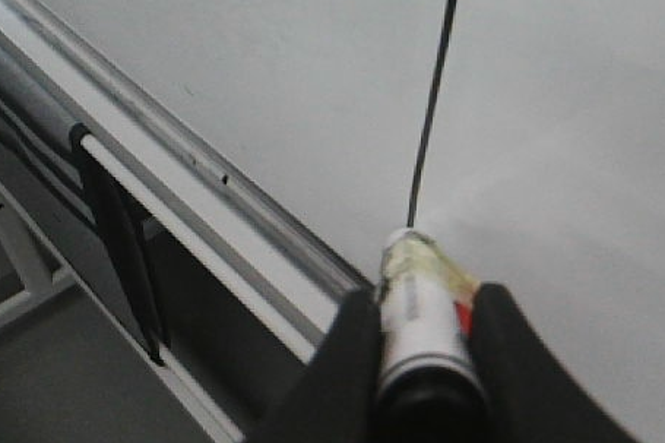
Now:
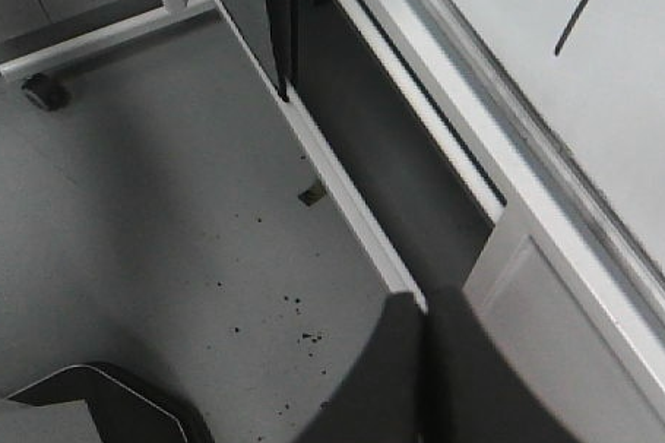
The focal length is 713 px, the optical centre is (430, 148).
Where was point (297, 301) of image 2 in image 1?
out of view
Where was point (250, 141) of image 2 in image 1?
[145, 416]
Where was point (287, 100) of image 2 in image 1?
[162, 363]
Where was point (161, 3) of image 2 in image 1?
[22, 286]
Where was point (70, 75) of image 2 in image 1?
out of view
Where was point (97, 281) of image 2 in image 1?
out of view
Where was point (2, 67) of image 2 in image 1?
out of view
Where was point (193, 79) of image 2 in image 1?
[70, 362]
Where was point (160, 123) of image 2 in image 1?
[34, 424]
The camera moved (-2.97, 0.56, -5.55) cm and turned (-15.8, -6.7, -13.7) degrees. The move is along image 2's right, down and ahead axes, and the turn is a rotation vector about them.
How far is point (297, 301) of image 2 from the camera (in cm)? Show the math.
Same point in image 1: out of view, so can't triangulate
Depth by eye ≈ 111.1 cm
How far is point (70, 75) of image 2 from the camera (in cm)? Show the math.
Same point in image 1: out of view, so can't triangulate
Depth by eye ≈ 126.1 cm
